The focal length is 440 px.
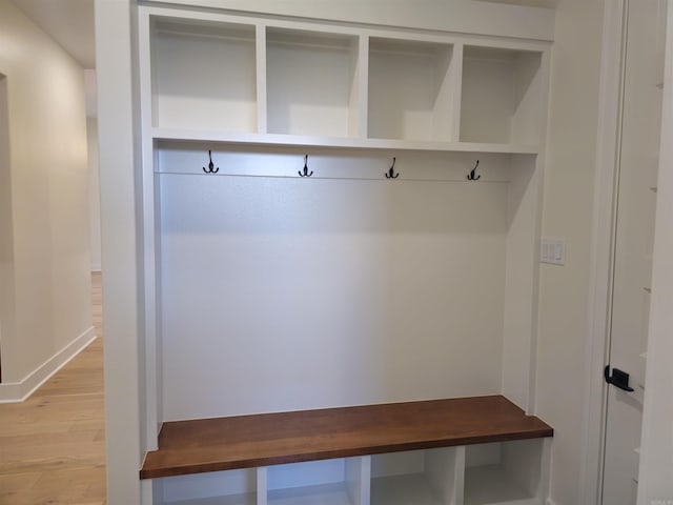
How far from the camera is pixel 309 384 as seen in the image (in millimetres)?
2129

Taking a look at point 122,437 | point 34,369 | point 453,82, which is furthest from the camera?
point 34,369

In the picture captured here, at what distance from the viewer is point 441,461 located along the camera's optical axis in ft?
6.79

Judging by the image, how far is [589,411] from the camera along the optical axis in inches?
68.4

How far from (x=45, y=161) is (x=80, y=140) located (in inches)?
33.0

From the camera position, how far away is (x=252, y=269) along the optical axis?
2.04 meters

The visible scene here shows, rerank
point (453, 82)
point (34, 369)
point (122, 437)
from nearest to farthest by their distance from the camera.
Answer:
1. point (122, 437)
2. point (453, 82)
3. point (34, 369)

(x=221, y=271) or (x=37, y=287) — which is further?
(x=37, y=287)

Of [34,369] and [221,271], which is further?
[34,369]

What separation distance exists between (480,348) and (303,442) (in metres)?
1.05

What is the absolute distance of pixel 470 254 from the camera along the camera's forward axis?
2238 mm

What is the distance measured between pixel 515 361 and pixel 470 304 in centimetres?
35

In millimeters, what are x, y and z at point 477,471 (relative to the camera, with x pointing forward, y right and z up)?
(2297, 744, -1153)

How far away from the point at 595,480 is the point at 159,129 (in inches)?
86.9

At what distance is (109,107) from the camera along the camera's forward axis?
1532 millimetres

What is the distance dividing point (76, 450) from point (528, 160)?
2.89 m

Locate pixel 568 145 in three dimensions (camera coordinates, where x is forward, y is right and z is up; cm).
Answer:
(185, 98, 45)

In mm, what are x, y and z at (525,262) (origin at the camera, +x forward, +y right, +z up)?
(2096, 906, -48)

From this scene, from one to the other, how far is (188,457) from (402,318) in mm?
1137

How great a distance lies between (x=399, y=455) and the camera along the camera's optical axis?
7.37ft

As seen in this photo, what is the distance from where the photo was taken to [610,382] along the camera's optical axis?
1.65m

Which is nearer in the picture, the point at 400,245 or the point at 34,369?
the point at 400,245

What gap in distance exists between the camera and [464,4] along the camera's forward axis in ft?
6.17
